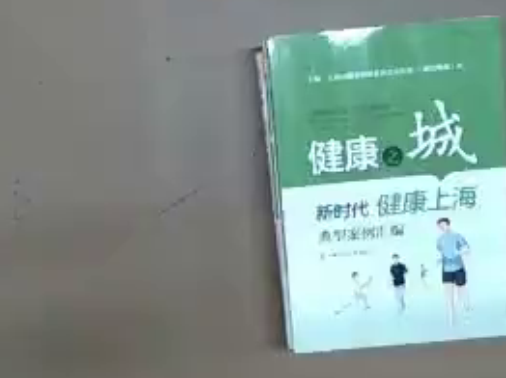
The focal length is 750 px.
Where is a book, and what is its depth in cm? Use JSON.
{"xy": [383, 118], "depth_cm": 55.4}
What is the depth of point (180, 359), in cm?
60.7
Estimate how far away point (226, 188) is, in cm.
59.9
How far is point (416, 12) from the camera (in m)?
0.591
